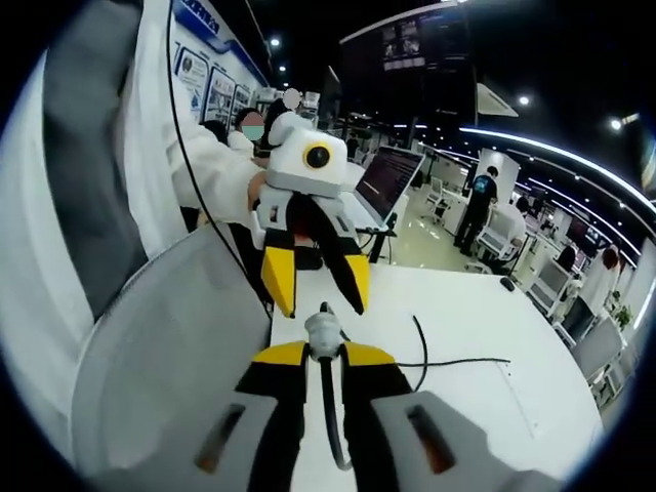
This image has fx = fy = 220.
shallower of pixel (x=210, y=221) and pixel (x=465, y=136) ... Pixel (x=210, y=221).
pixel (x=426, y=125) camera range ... 4700 mm.
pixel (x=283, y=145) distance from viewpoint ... 185 mm.
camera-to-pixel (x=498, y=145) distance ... 4002 mm.
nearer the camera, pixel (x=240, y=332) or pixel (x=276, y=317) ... Pixel (x=240, y=332).
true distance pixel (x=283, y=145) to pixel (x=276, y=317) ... 360 mm.
